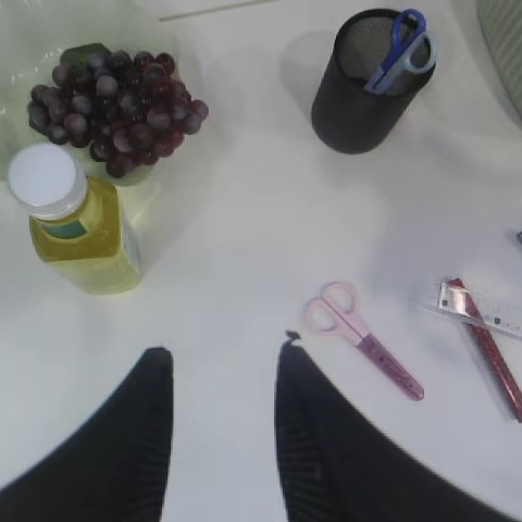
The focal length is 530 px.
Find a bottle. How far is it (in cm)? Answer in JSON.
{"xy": [79, 222], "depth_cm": 33.0}
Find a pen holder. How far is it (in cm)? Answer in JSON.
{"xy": [361, 91], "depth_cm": 42.5}
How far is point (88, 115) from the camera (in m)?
0.470
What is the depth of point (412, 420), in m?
0.457
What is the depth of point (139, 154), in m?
0.442
